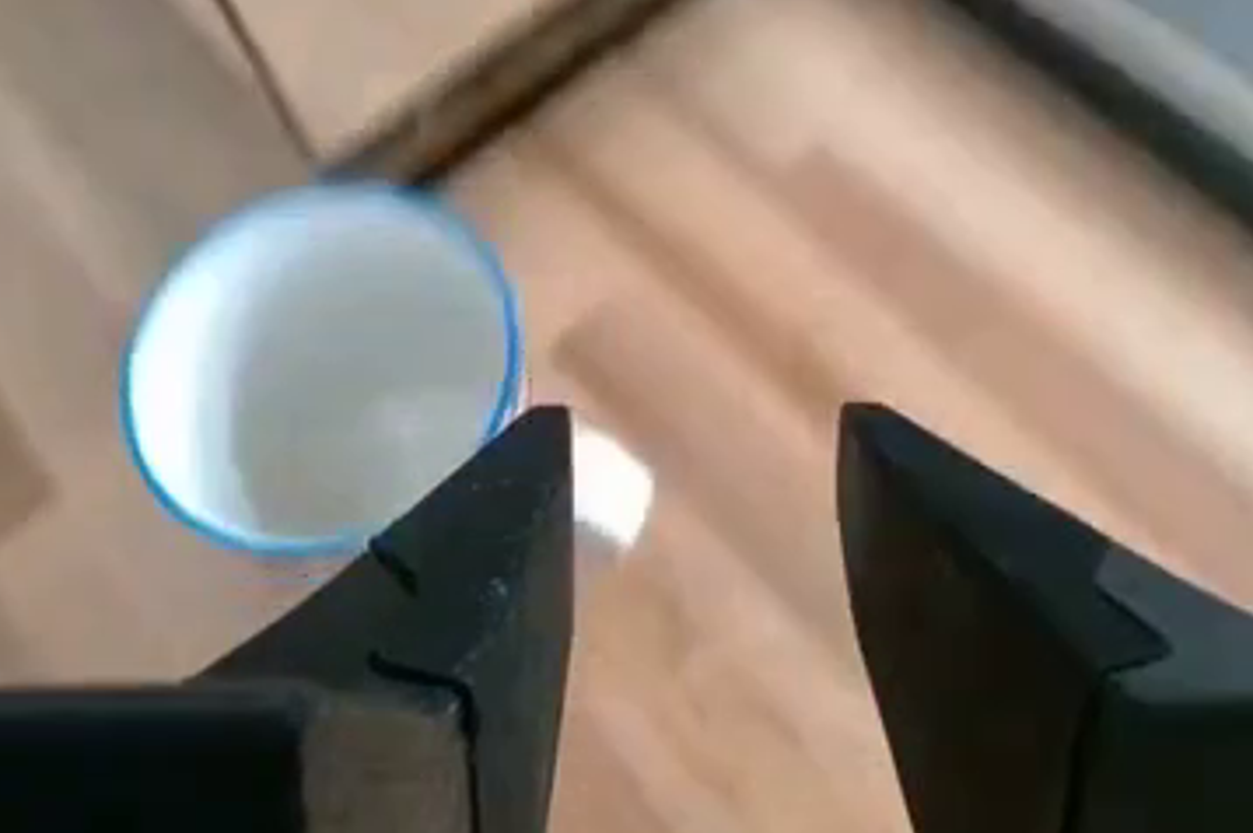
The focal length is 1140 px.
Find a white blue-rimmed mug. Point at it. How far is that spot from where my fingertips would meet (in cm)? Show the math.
Where the fingertips would meet: pixel (722, 456), depth ~ 10.9 cm
White blue-rimmed mug: pixel (327, 362), depth ~ 27.3 cm
Ahead = object depth - fingertip depth = 27.3 - 10.9 = 16.4 cm
Right of the fingertips ~ -7.9 cm
Down from the fingertips ~ 0.6 cm
Distance = sqrt(ahead**2 + right**2 + down**2) = sqrt(16.4**2 + (-7.9)**2 + 0.6**2) = 18.2 cm
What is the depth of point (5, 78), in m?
0.411
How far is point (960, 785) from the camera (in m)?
0.079
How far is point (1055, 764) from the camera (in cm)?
6.6
